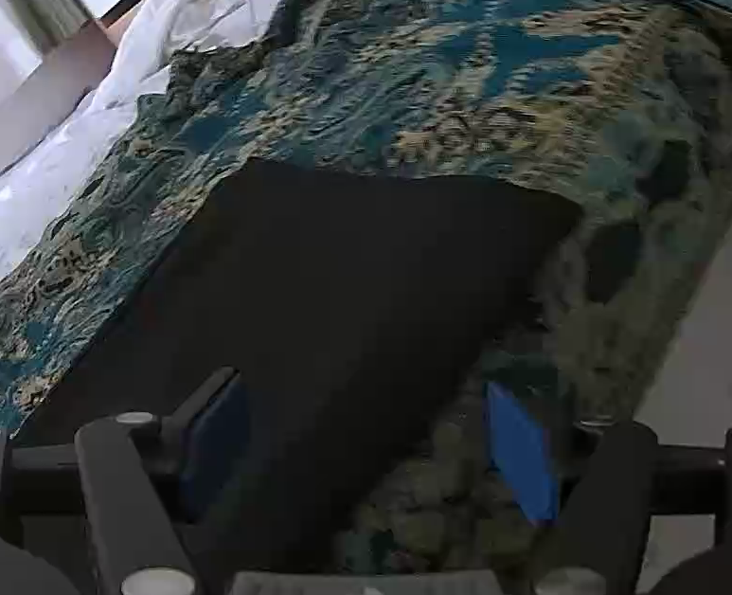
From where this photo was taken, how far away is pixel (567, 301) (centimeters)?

It's about 18.5 centimeters away.

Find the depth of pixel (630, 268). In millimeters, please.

It's roughly 196 millimeters from the lens.

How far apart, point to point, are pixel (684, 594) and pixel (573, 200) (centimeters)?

~15.3 centimeters

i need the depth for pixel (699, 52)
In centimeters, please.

Roughly 24.8 centimeters.

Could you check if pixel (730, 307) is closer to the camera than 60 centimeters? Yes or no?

yes

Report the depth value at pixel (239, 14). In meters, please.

Roughly 0.820 meters from the viewpoint.

